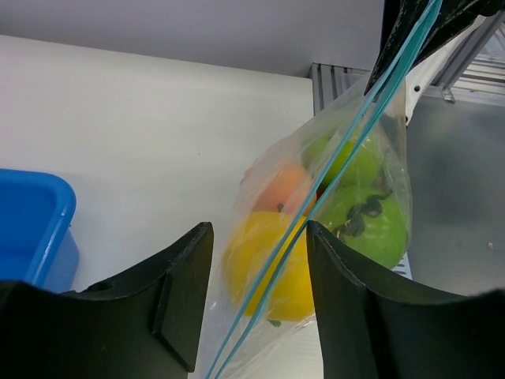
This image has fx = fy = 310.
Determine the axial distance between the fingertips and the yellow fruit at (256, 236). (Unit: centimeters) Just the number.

2.0

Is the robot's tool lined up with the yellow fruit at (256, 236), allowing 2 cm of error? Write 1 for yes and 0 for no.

0

